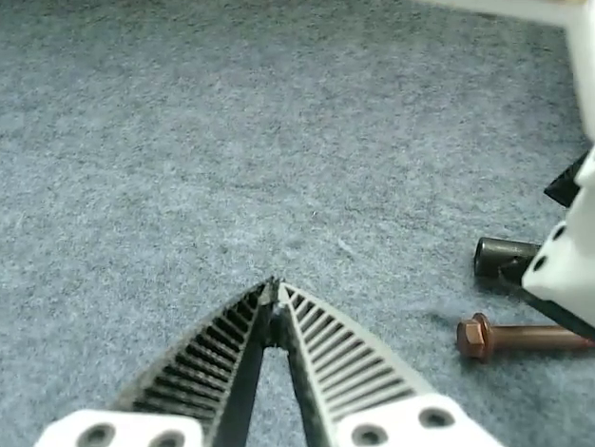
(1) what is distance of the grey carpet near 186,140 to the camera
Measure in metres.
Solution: 0.279 m.
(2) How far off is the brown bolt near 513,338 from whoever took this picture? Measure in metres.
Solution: 0.177 m.
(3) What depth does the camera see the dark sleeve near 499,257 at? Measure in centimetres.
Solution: 19.1 cm.
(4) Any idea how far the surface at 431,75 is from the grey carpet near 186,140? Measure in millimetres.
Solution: 164 mm.
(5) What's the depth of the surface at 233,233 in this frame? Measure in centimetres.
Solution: 23.6 cm.
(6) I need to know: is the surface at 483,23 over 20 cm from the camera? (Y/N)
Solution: Y.
